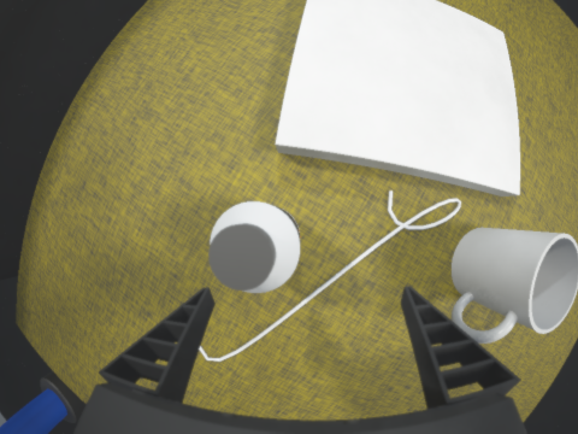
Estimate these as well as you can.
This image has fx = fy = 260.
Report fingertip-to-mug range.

14.6 centimeters

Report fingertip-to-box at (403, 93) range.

18.1 centimeters

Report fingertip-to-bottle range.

3.8 centimeters

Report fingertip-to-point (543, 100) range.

40.3 centimeters

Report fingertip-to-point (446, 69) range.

23.5 centimeters

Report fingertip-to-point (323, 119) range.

13.4 centimeters

